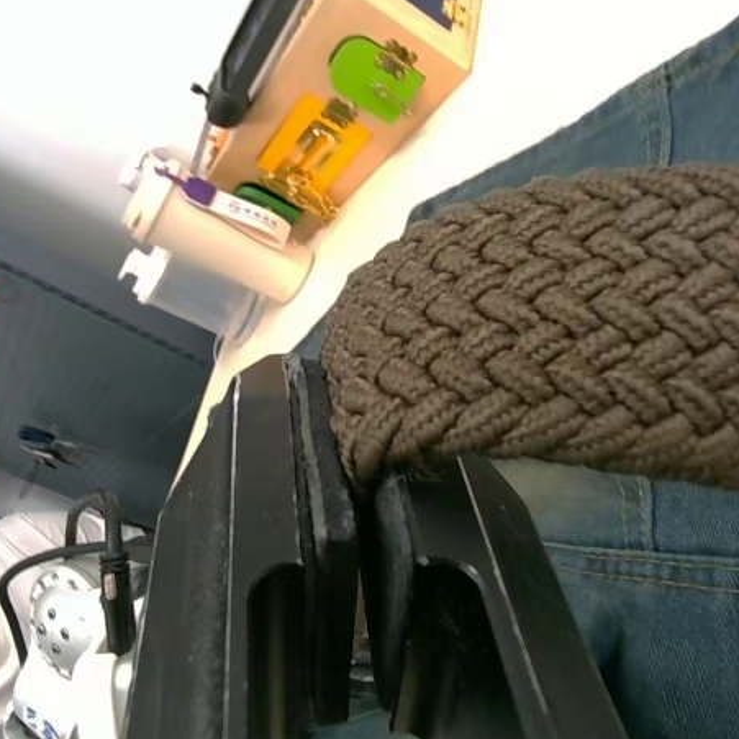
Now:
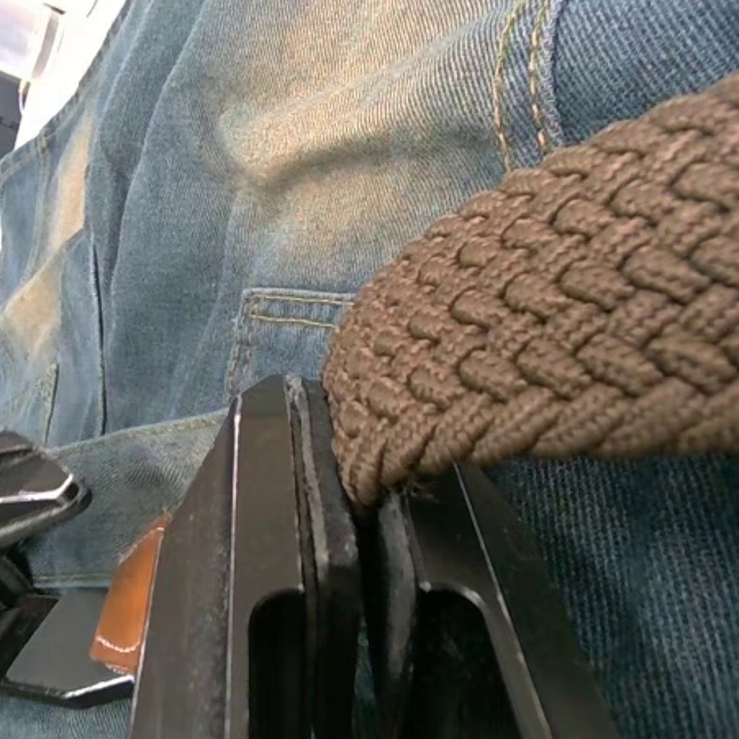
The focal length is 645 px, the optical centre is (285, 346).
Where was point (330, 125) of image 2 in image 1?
hidden
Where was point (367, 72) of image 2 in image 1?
hidden
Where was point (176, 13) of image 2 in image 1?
hidden
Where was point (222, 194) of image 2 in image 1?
hidden
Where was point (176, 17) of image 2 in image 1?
hidden
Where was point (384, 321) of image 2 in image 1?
moved
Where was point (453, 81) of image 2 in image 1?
hidden
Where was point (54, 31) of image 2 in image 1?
[254, 307]
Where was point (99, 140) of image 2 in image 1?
hidden
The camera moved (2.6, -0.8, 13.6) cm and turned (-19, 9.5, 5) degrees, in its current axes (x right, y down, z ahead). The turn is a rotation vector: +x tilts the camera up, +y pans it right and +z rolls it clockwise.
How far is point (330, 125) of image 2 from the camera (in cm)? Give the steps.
Same point in image 1: hidden, so can't triangulate
Estimated depth ≈ 13.7 cm
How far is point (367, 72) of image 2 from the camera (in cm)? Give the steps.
Same point in image 1: hidden, so can't triangulate
Estimated depth ≈ 13.8 cm
